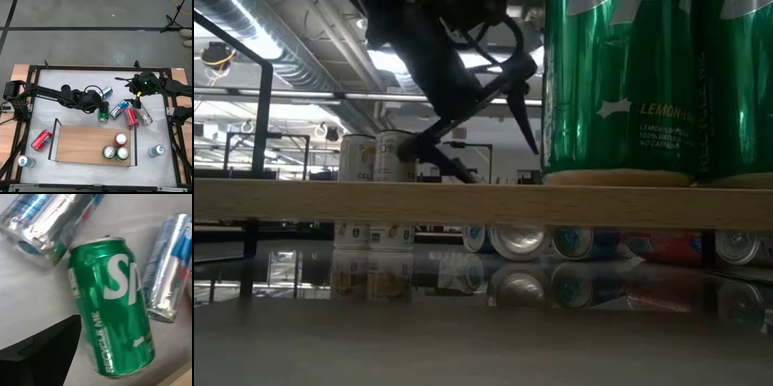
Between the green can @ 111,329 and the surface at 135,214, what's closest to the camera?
The green can @ 111,329
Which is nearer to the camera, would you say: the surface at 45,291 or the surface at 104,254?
The surface at 104,254
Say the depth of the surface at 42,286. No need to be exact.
Approximately 0.17 m
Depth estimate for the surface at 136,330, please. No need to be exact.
Approximately 0.14 m
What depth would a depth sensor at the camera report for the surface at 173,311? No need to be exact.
Approximately 0.18 m
